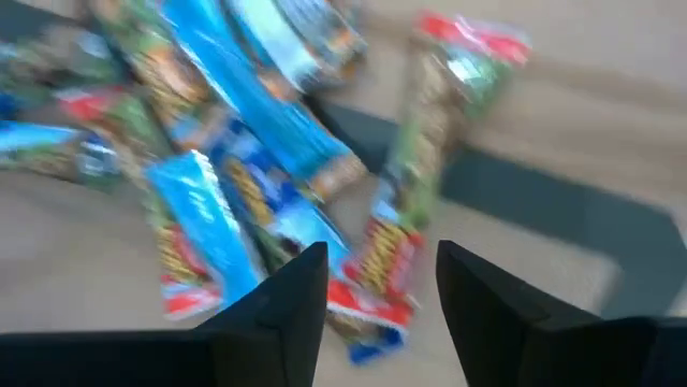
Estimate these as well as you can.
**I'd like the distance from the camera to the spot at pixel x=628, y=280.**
5.7 in

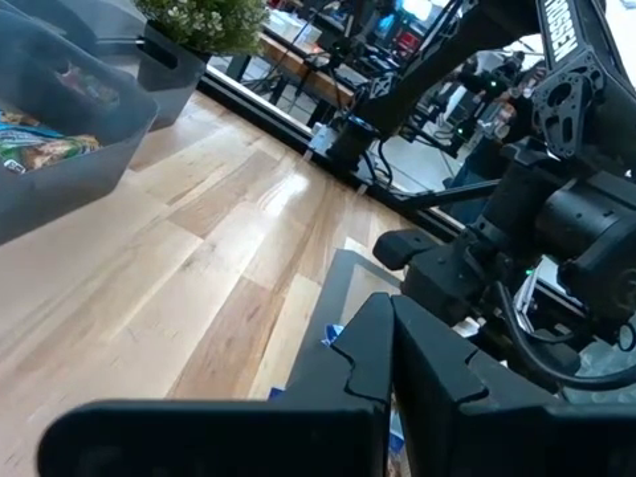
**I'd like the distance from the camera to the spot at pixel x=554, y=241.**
10.5 in

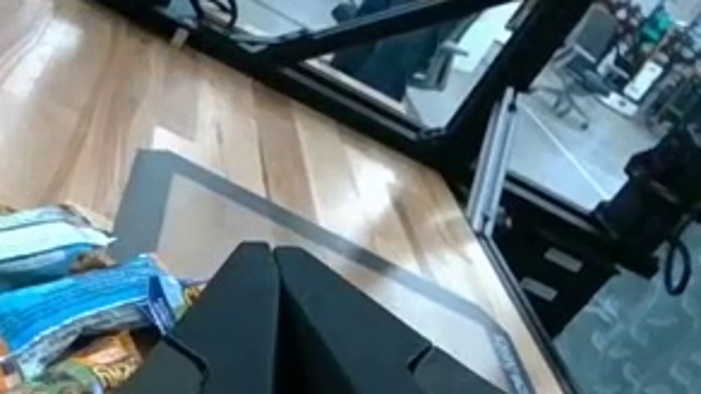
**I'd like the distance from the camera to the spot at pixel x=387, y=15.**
31.1 in

